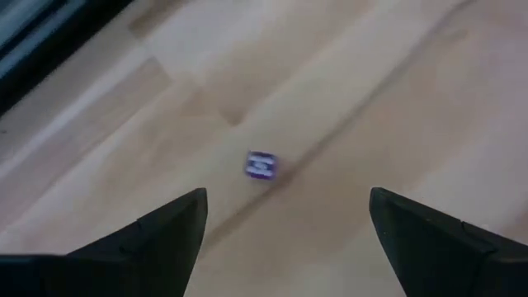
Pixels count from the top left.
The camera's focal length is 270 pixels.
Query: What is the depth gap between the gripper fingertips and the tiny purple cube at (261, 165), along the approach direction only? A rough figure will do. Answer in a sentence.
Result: Ignoring sideways offset, the tiny purple cube at (261, 165) is ahead of the fingertips along the tool axis by 0.03 m.
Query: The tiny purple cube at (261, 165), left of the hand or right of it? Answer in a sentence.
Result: Horizontally, the tiny purple cube at (261, 165) is offset from the gripper to the left.
